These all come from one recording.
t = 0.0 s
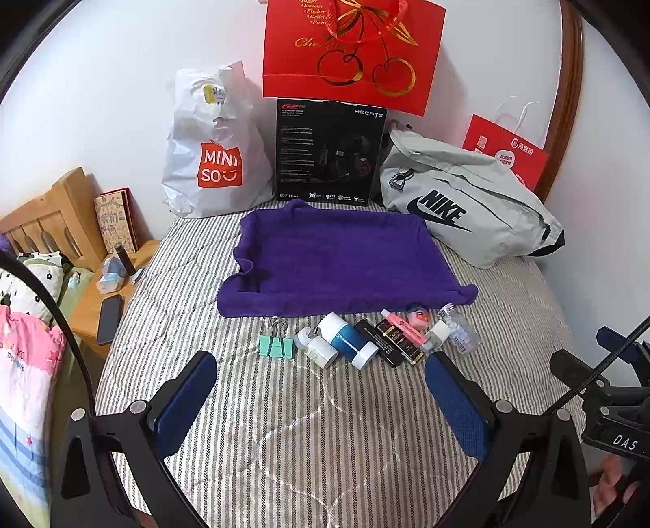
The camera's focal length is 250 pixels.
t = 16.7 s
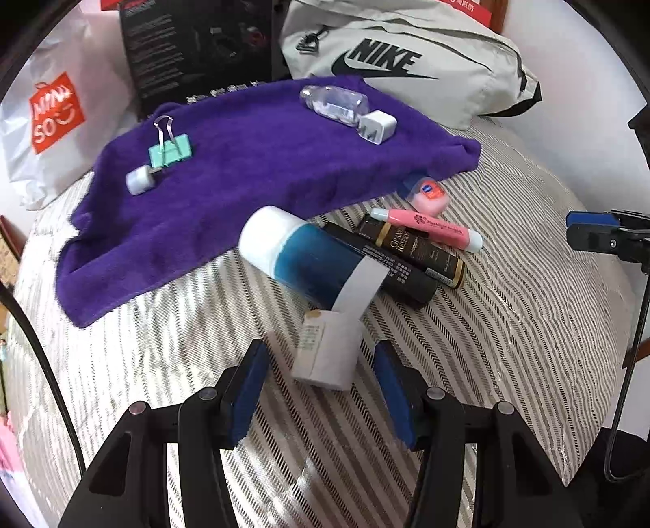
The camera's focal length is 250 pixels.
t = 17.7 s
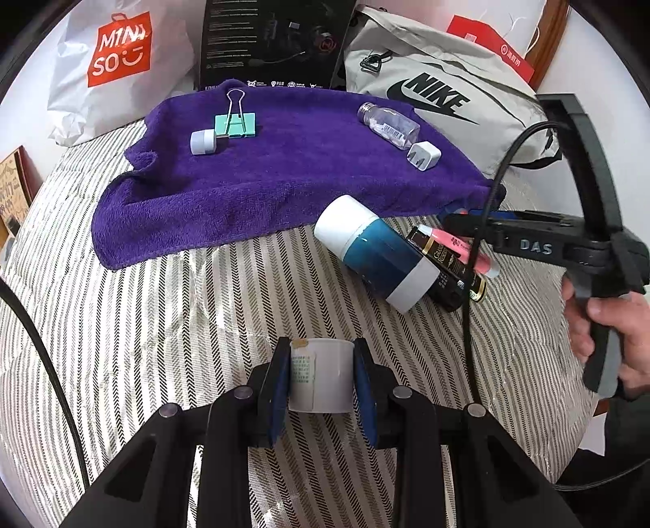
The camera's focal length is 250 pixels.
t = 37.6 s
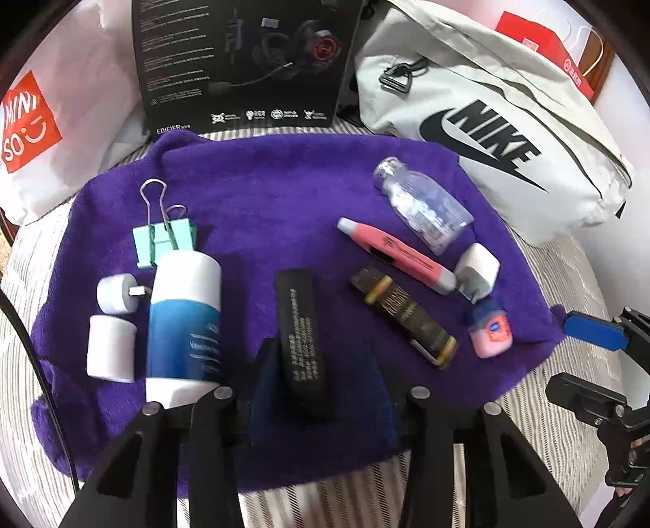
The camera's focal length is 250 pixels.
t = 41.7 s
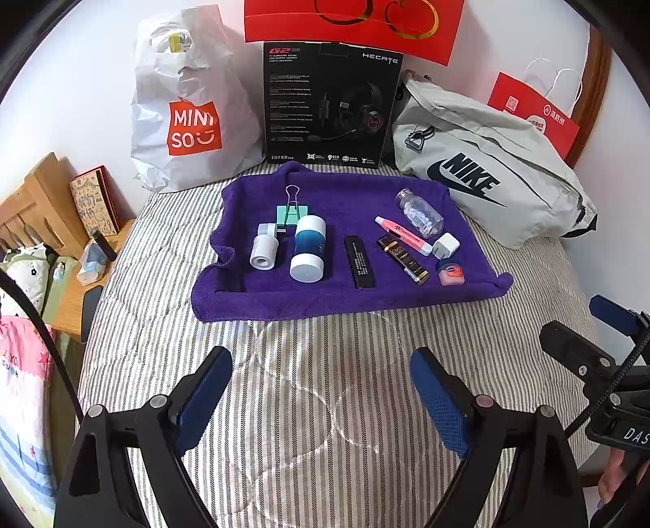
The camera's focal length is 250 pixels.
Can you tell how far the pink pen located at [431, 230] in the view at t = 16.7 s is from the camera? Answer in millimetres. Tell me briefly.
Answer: Maybe 157mm.
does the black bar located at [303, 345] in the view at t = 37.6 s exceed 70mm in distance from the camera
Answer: Yes.
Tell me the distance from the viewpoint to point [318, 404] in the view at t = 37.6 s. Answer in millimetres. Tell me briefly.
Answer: Looks like 107mm.
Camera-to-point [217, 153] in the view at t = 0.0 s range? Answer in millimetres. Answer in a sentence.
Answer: I'd say 367mm.
